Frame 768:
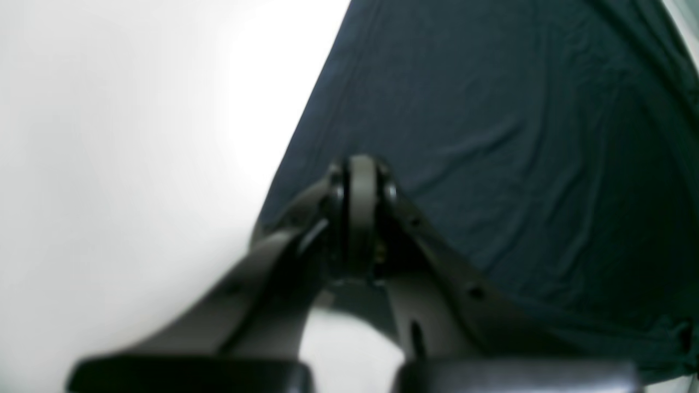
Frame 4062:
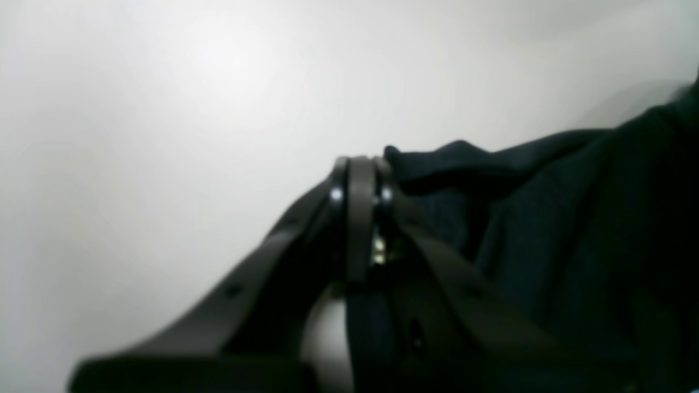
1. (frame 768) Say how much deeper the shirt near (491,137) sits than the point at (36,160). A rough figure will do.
4 inches farther.
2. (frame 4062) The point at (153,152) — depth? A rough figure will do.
The point at (153,152) sits about 5 inches away.
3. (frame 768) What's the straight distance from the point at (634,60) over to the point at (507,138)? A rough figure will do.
I get 9 inches.
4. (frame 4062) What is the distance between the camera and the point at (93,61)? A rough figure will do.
Around 4 inches.
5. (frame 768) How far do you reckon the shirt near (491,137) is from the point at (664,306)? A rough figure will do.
It comes to 11 inches.
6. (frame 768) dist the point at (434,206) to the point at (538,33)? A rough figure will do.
About 8 inches, straight-line.
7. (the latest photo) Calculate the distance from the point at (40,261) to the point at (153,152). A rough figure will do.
~2 inches
